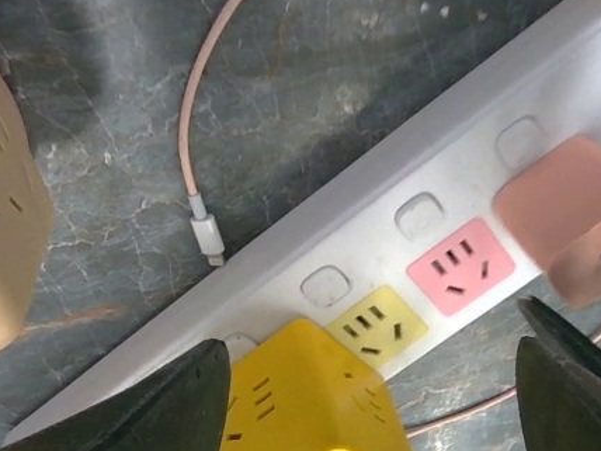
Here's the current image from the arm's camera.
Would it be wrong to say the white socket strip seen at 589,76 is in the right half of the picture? no
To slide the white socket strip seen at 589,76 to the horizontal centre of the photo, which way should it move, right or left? left
